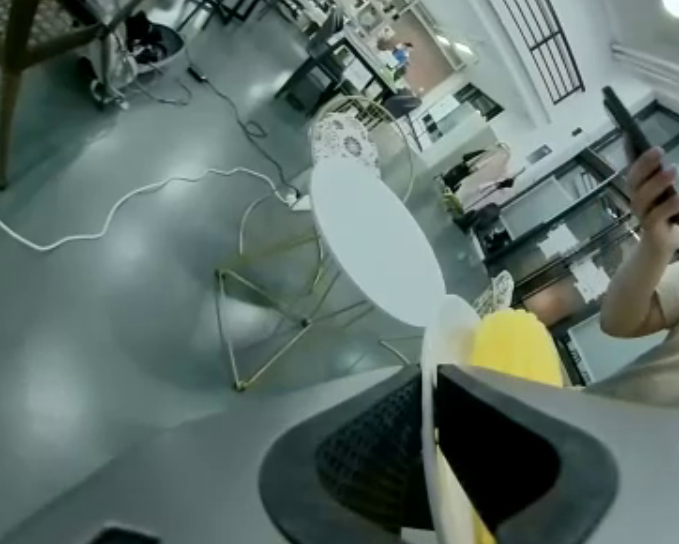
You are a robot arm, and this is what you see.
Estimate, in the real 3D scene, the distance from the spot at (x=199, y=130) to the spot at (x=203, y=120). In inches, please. I get 3.7 inches.
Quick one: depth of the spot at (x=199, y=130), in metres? Depth: 1.348 metres.
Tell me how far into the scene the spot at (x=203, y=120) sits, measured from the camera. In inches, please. 55.0 inches, roughly.
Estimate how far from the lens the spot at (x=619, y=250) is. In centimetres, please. Somewhere near 269.0 centimetres.
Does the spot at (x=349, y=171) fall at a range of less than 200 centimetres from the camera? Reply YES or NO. YES
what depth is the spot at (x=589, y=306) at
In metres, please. Its depth is about 2.863 metres.
